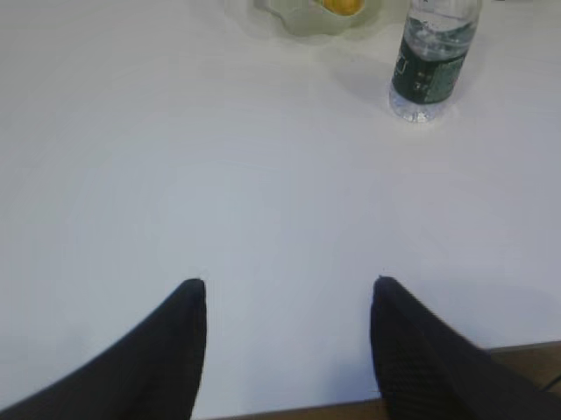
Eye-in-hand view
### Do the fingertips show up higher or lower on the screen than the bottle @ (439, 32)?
In the camera image, the fingertips appear lower than the bottle @ (439, 32).

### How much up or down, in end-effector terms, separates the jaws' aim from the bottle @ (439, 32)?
Move 0.070 metres up.

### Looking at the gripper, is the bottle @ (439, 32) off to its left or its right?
Easy: right.

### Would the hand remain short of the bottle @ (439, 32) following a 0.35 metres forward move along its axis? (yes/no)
No.

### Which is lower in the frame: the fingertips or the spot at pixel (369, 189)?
In the frame, the fingertips appear lower than the spot at pixel (369, 189).

